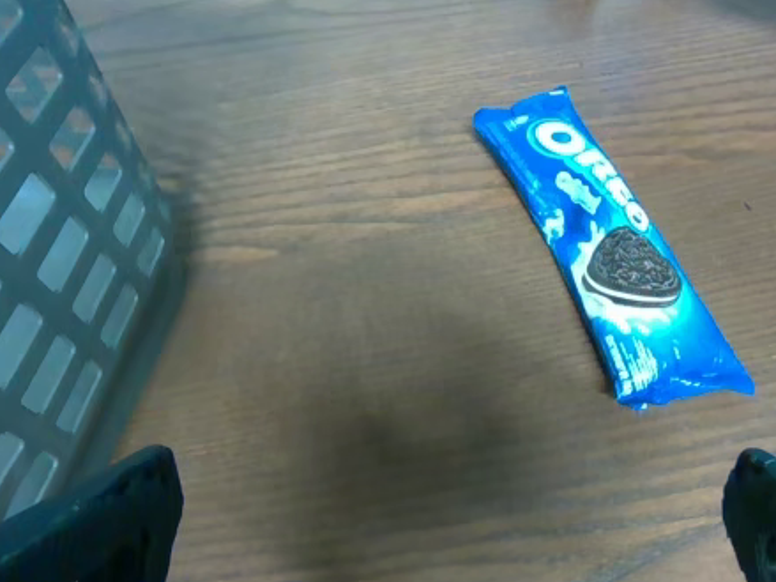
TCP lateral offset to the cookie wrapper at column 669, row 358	94 mm to the right
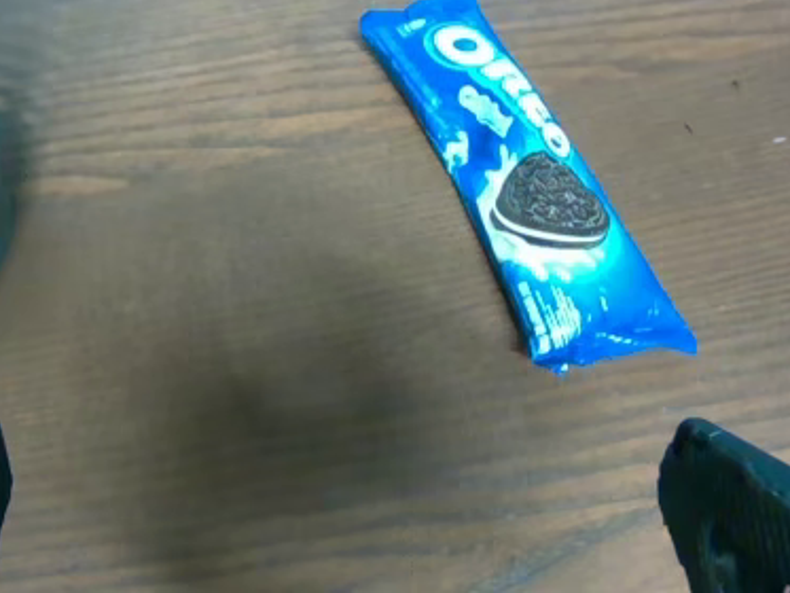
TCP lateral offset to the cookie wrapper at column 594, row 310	94 mm to the right
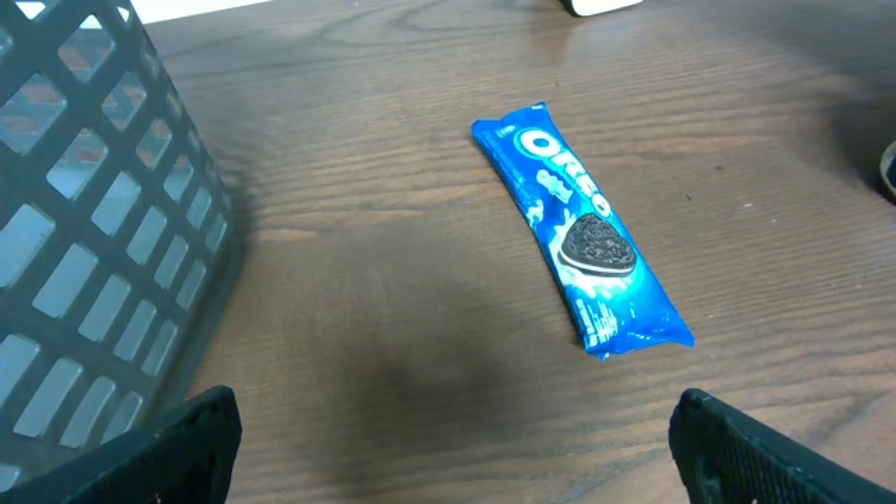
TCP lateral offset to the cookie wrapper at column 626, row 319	94 mm to the right
